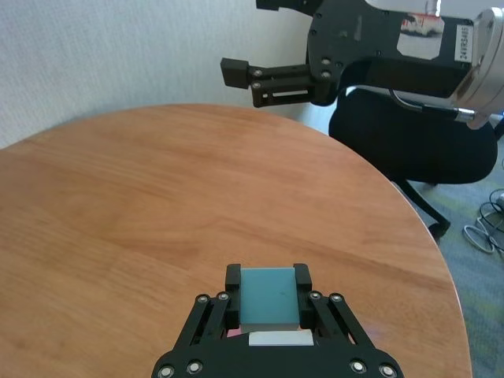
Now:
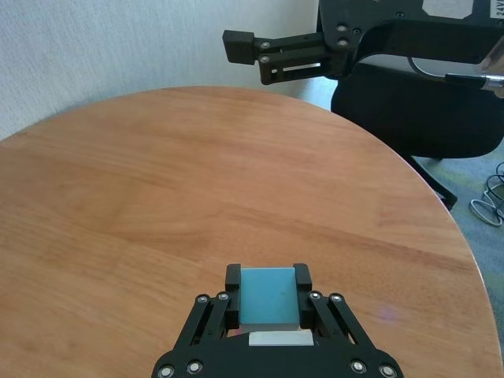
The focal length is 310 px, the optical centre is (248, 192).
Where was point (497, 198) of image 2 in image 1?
[490, 226]
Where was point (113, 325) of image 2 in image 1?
[102, 327]
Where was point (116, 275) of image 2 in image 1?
[109, 279]
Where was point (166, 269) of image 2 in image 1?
[157, 276]
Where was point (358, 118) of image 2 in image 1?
[355, 141]
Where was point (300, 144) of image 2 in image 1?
[293, 163]
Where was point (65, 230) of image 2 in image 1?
[63, 234]
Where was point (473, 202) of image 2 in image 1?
[466, 228]
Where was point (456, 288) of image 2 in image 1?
[432, 306]
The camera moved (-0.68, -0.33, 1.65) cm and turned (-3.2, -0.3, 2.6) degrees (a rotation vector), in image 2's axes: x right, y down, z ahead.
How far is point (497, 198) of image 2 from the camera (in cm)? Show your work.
Same point in image 1: (490, 226)
Lens distortion: small
Without the rotation = (490, 226) rotated by (3.2, 0.3, -2.6) degrees = (493, 198)
Parallax in x = 493 - 497 = -4 px, too small to triangulate
Depth by eye ≈ 126.4 cm
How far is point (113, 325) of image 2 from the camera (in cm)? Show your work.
Same point in image 1: (102, 327)
Lens distortion: small
Without the rotation = (102, 327) rotated by (3.2, 0.3, -2.6) degrees = (113, 313)
Parallax in y = 313 - 325 = -12 px
Pixels from centre = 313 - 192 = 121 px
Depth = (focal length × move down - pixels from centre × move ahead) / parallax = (310 × (-0.33) - 121 × 1.65) / (-12) = (-102.3 - 199.65) / (-12) = -301.95 / (-12) = 25.2 cm
